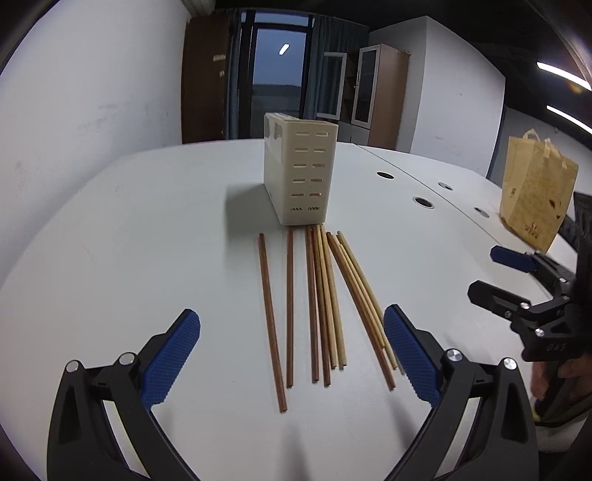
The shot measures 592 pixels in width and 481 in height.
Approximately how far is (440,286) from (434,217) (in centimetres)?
25.1

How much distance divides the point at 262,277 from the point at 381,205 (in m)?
0.33

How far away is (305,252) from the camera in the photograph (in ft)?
1.04

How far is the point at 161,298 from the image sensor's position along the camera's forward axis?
230 millimetres

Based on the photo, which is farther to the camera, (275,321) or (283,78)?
(283,78)

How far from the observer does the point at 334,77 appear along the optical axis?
2.39m

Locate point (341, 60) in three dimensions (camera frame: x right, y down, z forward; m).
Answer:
(0.632, -2.459, 2.168)

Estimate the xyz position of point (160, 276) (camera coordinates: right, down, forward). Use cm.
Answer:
(-17.1, 3.5, 25.8)

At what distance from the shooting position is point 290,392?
16.9 centimetres

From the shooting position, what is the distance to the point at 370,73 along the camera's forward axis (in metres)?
1.76

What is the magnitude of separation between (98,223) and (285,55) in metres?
3.27

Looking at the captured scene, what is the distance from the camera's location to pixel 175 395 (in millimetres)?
149

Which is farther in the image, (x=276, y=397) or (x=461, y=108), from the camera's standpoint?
(x=461, y=108)

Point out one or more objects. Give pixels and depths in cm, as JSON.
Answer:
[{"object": "white table", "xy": [148, 237], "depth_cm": 31.6}]

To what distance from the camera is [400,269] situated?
1.008 ft

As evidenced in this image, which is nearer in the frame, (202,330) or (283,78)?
(202,330)

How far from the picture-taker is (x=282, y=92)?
2.65 meters

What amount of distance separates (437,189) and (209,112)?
2.06 m
